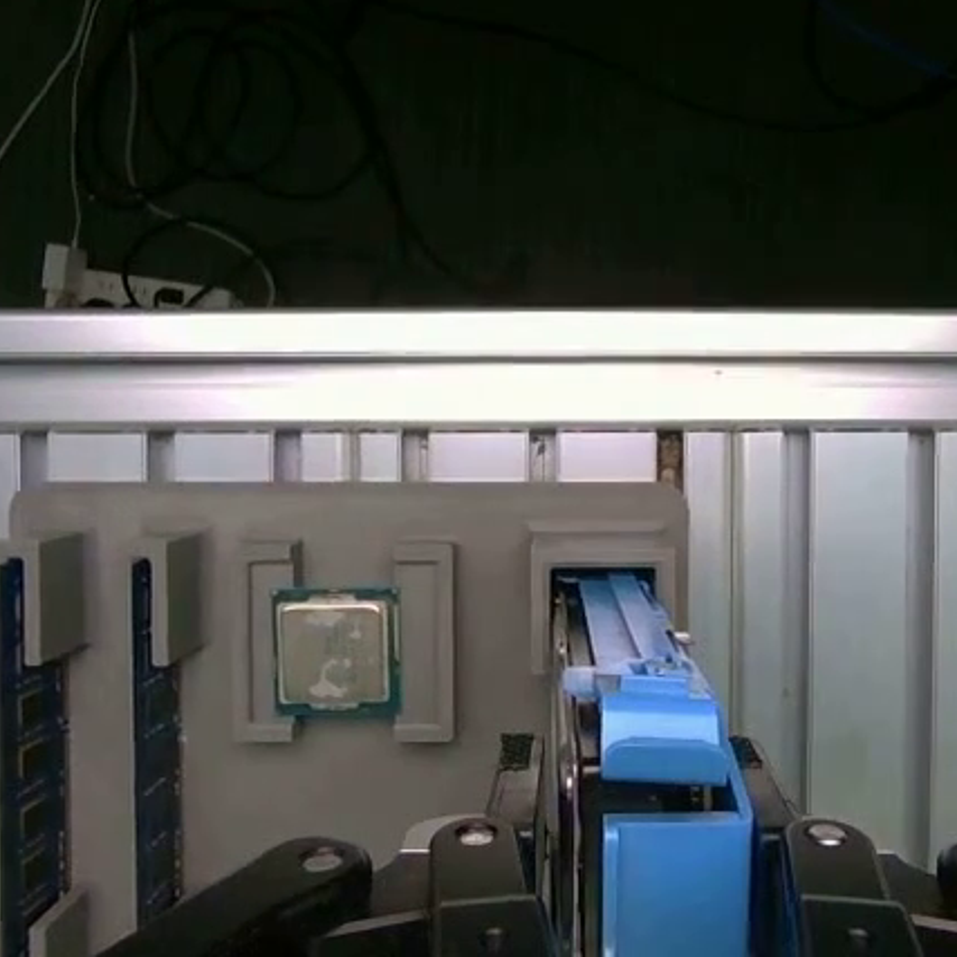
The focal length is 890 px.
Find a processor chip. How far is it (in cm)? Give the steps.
Pixel: (332, 633)
Opposite edges: (336, 590), (336, 713)
Size in the image = 713 - 590 = 123 px
True size ≈ 3.6 cm
Depth = focal length · true size / size in the image = 890 · 3.6 / 123 = 26.0 cm
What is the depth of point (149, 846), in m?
0.250
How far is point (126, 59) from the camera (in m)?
1.100
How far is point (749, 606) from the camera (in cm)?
28.0
